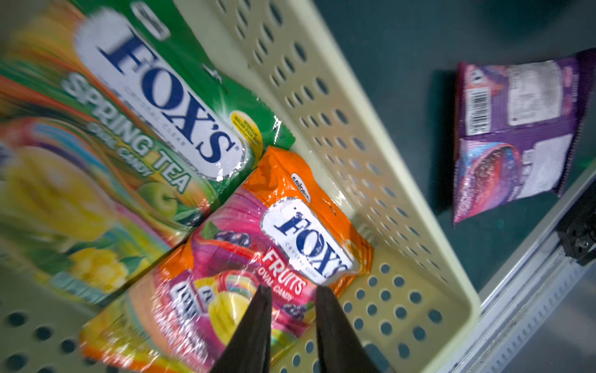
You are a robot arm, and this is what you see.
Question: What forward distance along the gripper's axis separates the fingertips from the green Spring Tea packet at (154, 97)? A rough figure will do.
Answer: about 6 centimetres

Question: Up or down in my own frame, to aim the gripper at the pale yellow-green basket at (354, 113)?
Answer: up

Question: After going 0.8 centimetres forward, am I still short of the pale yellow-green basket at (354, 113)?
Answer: yep

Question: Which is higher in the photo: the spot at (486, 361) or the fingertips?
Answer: the fingertips

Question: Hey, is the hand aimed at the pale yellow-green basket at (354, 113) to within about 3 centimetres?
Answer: nope

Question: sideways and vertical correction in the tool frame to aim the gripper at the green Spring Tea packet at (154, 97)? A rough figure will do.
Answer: 8 centimetres to the left and 7 centimetres up

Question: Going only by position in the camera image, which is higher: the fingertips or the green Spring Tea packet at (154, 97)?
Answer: the green Spring Tea packet at (154, 97)

